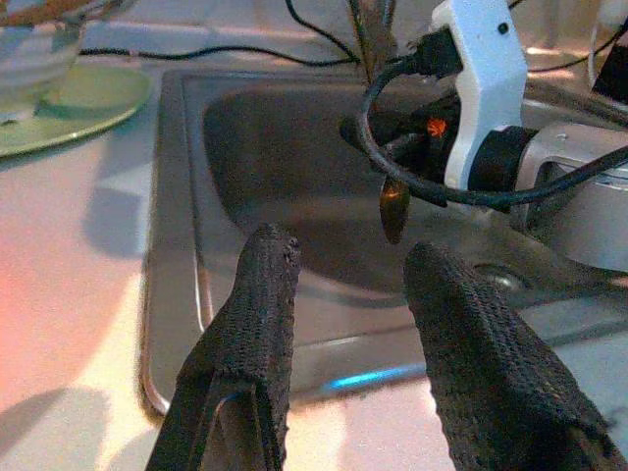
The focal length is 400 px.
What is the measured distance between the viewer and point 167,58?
45.8 centimetres

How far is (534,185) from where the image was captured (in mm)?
190

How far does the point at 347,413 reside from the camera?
12.4 centimetres

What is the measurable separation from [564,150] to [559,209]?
0.090ft

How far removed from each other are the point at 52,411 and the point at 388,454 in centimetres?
10.2

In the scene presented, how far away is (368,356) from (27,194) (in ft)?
0.652

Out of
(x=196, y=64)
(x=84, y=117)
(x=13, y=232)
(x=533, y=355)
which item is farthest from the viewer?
(x=196, y=64)

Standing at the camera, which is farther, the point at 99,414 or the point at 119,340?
the point at 119,340

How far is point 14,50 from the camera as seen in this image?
223 millimetres

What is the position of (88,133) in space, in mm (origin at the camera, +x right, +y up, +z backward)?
(-148, 65, -255)

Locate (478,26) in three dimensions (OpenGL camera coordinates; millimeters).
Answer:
(81, 102, -192)

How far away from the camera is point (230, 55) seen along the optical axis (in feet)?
1.593

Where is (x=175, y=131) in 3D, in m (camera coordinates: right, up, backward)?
(-0.104, 0.076, -0.294)

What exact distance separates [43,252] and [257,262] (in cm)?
14.1

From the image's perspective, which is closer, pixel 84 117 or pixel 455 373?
pixel 455 373

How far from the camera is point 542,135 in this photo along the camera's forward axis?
191mm

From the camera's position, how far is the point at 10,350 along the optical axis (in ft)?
0.436

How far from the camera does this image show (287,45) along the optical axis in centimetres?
49.2

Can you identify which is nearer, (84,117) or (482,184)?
(482,184)

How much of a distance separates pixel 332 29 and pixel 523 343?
51.4 cm

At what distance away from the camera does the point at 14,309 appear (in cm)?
14.7

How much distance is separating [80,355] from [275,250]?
91mm

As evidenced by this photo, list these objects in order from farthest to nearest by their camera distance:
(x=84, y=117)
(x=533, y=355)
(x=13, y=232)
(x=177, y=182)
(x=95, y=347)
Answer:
(x=84, y=117) → (x=177, y=182) → (x=13, y=232) → (x=95, y=347) → (x=533, y=355)
